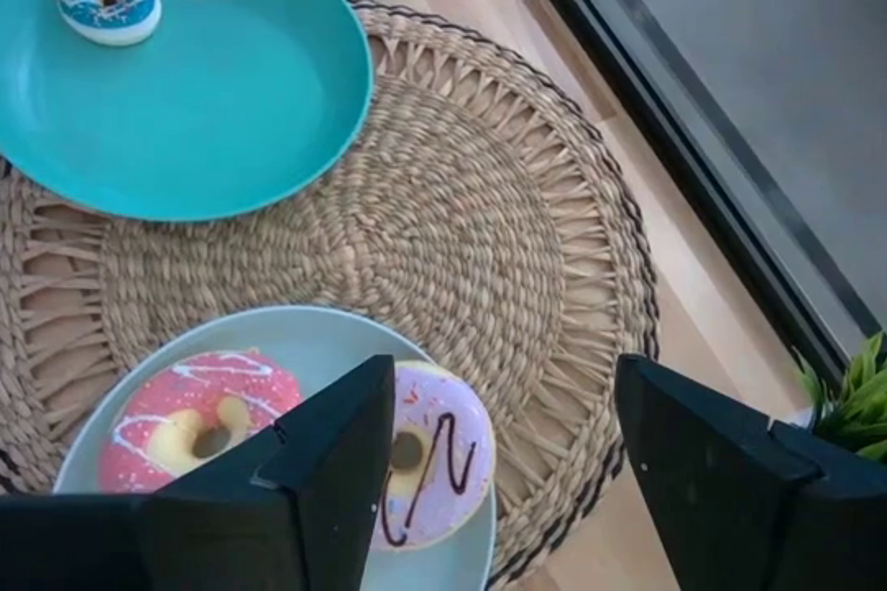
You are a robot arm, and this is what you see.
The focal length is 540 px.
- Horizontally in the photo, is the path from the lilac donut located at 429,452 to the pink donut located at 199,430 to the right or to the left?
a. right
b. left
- b.
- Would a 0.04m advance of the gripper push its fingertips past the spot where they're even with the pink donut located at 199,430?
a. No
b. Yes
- a.
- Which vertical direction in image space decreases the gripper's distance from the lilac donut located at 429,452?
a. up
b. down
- b.
